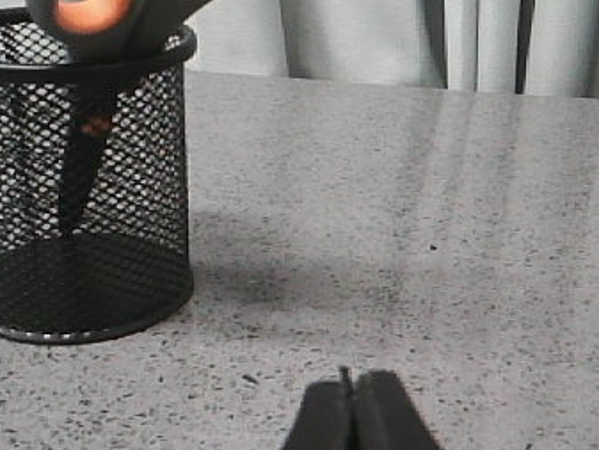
1. Checking: how far is the bucket located at 66,180 from the spot at pixel 61,422? Roughly is fine. Tell me briefly.
Around 0.07 m, point to point.
2. Estimate depth: the bucket located at 66,180. Roughly is fine. Tell me briefly.
Somewhere near 0.28 m.
3. Can you tell how far the spot at pixel 146,162 is from the camera? Roughly is fine. Tell me briefly.
That's 0.29 m.
